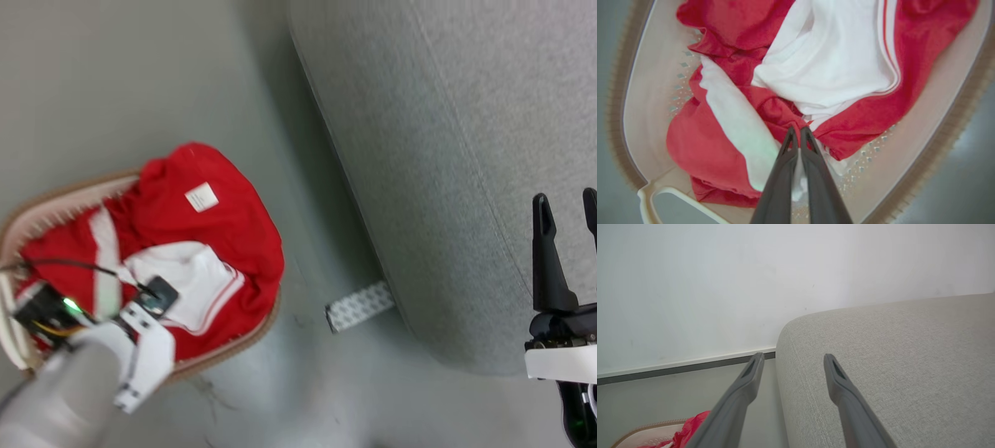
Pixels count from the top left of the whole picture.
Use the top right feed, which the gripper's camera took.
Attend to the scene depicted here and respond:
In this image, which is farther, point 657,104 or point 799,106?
point 657,104

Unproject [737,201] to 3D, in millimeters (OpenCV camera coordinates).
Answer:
(-59, 83, 150)

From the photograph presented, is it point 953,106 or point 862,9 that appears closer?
point 953,106

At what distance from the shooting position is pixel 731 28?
0.458ft

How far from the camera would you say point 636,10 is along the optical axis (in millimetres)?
104

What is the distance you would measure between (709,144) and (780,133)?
0.058 m

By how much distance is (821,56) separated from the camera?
0.121m

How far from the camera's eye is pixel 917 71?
0.119m

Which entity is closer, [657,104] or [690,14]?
[690,14]

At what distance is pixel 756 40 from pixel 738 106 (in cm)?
8.4

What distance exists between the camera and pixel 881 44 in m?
0.119

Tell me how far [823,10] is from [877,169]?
13.6 cm

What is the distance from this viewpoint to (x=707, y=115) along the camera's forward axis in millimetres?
121

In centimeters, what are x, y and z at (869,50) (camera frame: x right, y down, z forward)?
(5.9, -5.5, 12.1)

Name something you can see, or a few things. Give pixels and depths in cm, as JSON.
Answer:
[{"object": "basket", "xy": [643, 93], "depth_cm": 13.7}, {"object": "clothing", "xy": [727, 28], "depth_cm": 13.9}]

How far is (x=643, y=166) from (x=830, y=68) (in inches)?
7.49

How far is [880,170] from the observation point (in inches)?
5.03

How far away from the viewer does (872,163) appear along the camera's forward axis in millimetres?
139
